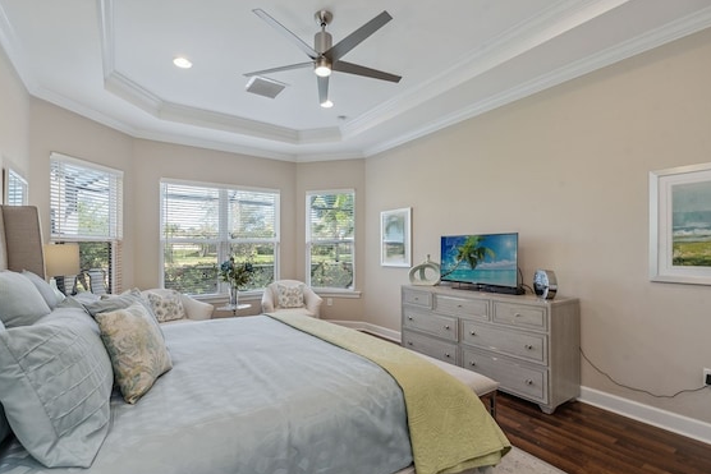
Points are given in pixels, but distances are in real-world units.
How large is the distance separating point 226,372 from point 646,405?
3.03 meters

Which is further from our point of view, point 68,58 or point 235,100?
point 235,100

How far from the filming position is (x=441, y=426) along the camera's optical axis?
149cm

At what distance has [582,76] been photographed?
3.06 m

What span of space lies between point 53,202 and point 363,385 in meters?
3.66

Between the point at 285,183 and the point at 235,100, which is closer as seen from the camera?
the point at 235,100

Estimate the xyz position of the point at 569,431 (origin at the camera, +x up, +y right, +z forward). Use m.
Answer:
(-1.40, 1.52, 2.47)

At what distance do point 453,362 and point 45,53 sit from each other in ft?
14.4

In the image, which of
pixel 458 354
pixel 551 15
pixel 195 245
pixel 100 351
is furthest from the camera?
pixel 195 245

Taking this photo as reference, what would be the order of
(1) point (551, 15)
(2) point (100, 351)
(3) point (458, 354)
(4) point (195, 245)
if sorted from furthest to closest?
(4) point (195, 245), (3) point (458, 354), (1) point (551, 15), (2) point (100, 351)

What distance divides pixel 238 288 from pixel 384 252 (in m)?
2.12

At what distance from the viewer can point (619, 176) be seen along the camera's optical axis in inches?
112

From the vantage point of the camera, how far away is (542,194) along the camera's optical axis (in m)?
3.32

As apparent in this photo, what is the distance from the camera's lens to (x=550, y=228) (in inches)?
128

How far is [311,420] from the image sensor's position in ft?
3.96

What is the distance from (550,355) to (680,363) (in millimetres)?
801

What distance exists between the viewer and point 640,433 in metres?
2.45

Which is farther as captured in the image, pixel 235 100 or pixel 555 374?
pixel 235 100

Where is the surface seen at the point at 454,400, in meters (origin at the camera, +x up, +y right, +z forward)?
(-0.75, 0.45, 1.56)

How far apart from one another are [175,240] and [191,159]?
3.74 ft

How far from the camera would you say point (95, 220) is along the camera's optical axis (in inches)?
144

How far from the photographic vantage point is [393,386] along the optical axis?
1.48 m

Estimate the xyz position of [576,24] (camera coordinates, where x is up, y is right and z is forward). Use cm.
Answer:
(147, 152, 253)
